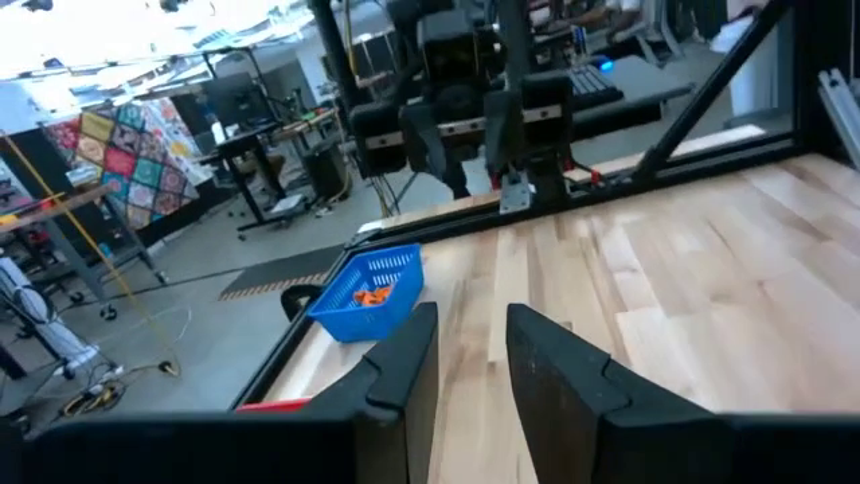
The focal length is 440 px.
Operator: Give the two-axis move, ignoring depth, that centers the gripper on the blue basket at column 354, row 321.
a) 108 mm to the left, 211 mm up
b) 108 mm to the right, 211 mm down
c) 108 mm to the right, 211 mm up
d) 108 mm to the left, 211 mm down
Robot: d)
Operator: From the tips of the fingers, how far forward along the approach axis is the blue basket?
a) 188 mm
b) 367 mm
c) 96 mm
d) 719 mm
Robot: b)
